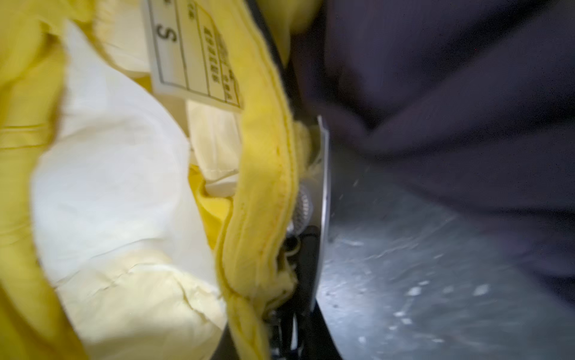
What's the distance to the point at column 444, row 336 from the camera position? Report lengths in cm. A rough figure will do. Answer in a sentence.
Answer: The point at column 444, row 336 sits 13 centimetres from the camera.
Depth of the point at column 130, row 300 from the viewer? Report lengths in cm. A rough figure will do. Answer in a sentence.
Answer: The point at column 130, row 300 appears at a camera distance of 13 centimetres.
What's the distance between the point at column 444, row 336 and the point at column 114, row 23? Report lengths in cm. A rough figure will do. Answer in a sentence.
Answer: A string stretched from the point at column 444, row 336 to the point at column 114, row 23 would measure 26 centimetres.
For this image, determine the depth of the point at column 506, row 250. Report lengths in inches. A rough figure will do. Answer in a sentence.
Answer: From the lens, the point at column 506, row 250 is about 5 inches away.
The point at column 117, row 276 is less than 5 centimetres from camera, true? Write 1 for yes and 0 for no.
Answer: 0
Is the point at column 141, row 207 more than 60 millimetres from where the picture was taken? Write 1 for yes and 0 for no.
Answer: 1
